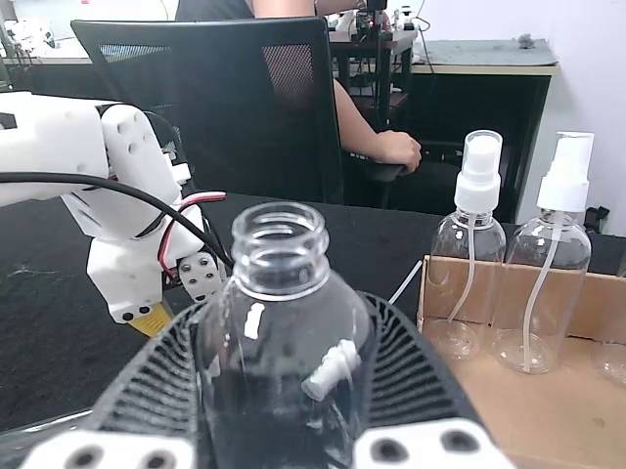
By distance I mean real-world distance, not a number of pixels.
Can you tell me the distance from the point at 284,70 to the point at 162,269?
54.4 centimetres

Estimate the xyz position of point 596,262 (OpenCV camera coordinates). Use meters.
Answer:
(0.275, 0.031, 0.426)

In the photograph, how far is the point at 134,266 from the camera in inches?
9.34

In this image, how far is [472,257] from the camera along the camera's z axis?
27.4 cm

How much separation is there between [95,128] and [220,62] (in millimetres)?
571

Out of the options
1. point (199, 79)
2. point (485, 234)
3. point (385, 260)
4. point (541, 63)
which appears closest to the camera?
point (485, 234)

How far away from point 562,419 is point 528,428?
2.3cm

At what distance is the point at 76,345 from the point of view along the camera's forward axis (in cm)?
35.9

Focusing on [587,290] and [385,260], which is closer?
[587,290]

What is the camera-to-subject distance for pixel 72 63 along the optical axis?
1974mm

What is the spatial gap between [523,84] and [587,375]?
1859mm

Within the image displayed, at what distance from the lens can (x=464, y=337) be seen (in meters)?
0.314

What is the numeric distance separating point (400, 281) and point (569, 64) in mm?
1918

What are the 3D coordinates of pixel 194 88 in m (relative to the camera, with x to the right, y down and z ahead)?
(-0.193, -0.241, 0.756)

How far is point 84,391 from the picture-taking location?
320mm

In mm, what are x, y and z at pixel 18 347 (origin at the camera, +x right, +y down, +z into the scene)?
(-234, 95, 360)

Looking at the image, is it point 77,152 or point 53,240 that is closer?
point 77,152

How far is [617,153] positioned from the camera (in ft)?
5.729

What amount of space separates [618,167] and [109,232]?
6.672 ft

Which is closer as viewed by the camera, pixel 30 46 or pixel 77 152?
pixel 77 152

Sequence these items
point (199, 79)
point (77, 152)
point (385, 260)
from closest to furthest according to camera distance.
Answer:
point (77, 152) → point (385, 260) → point (199, 79)

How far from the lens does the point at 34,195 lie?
18.2cm

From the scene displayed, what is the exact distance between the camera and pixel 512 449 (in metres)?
0.265
